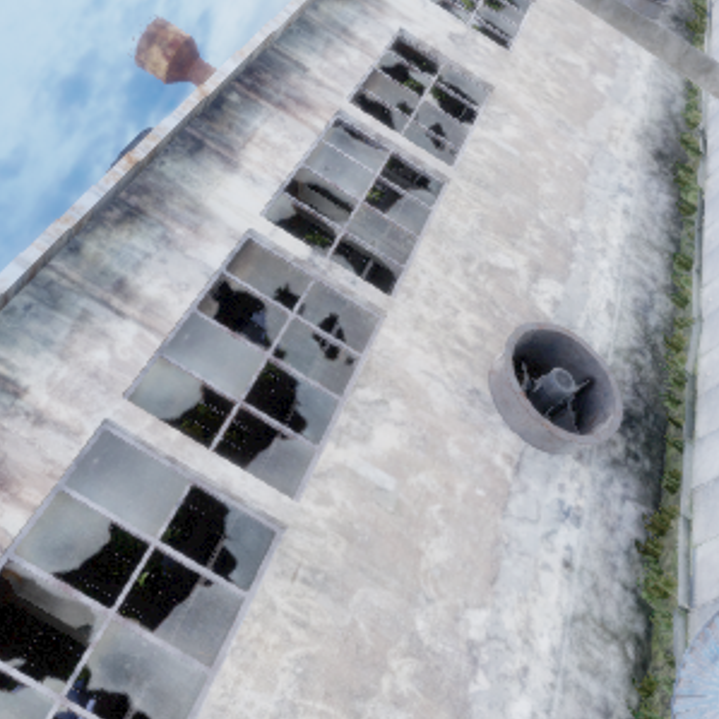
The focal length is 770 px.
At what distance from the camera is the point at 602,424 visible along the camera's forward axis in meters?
12.7

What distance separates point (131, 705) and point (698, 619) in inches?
760

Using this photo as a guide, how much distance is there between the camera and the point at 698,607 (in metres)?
10.9

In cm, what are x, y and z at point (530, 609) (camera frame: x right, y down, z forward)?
(228, 329, 1078)

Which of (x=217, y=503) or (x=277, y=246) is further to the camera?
(x=217, y=503)

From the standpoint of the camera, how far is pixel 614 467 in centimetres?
1284

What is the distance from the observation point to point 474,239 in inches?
567

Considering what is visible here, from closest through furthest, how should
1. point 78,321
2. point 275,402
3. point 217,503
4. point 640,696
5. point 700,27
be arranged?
point 78,321
point 640,696
point 700,27
point 217,503
point 275,402

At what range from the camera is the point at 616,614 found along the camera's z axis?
11346 millimetres

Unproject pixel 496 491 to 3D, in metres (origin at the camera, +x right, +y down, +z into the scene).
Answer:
(1.99, 1.87, 11.55)

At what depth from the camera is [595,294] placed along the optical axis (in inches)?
594

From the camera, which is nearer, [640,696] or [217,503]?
[640,696]

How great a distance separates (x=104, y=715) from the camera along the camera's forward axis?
24496 mm

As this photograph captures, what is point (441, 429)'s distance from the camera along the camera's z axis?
11716 mm

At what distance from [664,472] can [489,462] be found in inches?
123

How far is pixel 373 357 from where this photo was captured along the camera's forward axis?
11.9m

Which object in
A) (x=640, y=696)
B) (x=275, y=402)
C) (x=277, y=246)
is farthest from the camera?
(x=275, y=402)

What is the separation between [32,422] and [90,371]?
972 millimetres

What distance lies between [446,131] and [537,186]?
82.7 ft

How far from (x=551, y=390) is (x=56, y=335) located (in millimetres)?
7463

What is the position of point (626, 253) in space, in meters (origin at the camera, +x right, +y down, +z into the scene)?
(5.64, -2.32, 16.29)

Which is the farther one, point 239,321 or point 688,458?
point 239,321

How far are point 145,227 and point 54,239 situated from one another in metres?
1.59
